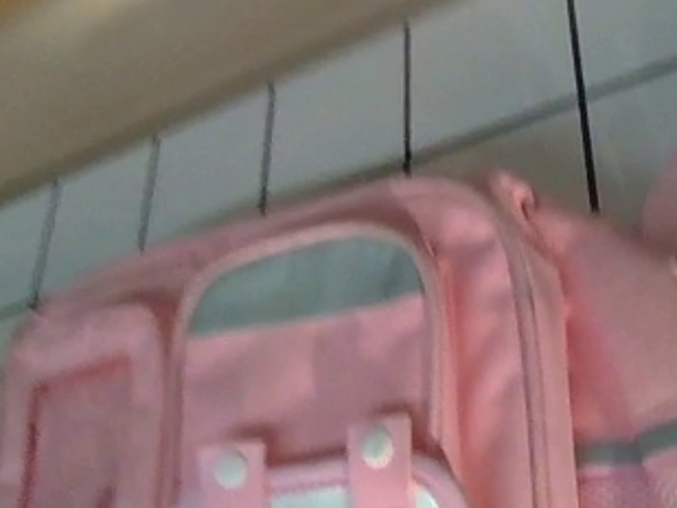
the spot at (x=491, y=71) minus the spot at (x=369, y=467) depth: 17.0 cm.
the spot at (x=546, y=296) depth estimate: 31.2 cm.
camera range to the spot at (x=174, y=502): 33.5 cm.
depth at the spot at (x=274, y=99): 56.1 cm.
est. distance the spot at (x=491, y=71) to the spot at (x=362, y=110): 8.3 cm.
depth at the spot at (x=507, y=14): 47.1 cm.
camera range to the spot at (x=362, y=110): 50.6 cm.
